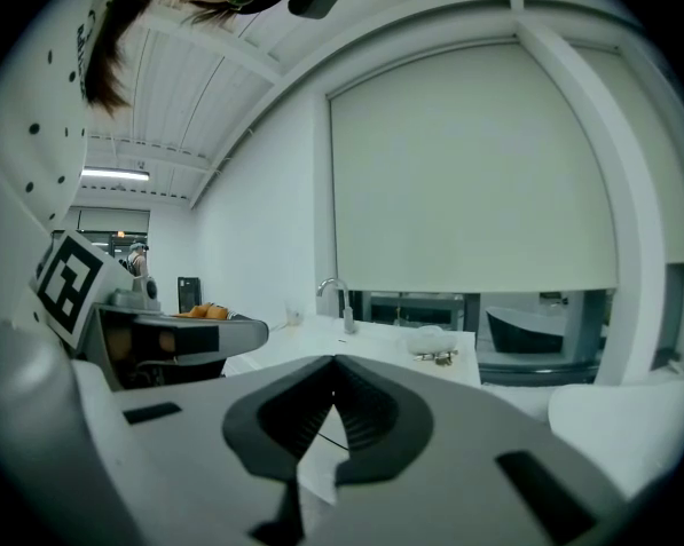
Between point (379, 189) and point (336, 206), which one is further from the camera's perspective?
point (336, 206)

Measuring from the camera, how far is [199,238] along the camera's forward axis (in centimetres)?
245.4

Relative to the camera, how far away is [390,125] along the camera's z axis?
79.4cm

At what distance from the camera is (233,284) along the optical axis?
1567 mm

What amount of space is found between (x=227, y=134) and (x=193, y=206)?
2.059m

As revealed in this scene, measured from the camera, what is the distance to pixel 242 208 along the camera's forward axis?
56.51 inches

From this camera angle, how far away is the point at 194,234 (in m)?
2.793

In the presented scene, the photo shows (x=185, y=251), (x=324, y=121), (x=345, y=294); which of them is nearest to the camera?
(x=345, y=294)

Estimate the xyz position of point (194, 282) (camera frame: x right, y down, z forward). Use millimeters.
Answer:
(-2439, 165, 2340)

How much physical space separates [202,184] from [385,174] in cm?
298.5

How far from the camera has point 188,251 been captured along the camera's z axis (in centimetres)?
271.9

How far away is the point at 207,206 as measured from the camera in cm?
219.1

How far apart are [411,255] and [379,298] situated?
71.6cm

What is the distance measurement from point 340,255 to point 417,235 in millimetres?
453

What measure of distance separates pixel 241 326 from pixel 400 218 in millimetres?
850

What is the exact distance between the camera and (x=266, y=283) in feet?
3.935

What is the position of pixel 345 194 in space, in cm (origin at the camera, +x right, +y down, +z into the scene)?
(2.2, -47.9, 99.1)

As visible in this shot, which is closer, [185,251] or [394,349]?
[394,349]

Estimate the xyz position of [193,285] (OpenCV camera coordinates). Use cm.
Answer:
(-244.6, 22.2, 232.0)

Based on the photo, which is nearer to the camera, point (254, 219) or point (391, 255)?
point (391, 255)

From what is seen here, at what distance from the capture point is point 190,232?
274.6cm

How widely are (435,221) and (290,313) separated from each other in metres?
0.849

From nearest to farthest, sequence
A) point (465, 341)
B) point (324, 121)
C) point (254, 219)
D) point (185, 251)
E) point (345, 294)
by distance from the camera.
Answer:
point (465, 341) → point (345, 294) → point (324, 121) → point (254, 219) → point (185, 251)
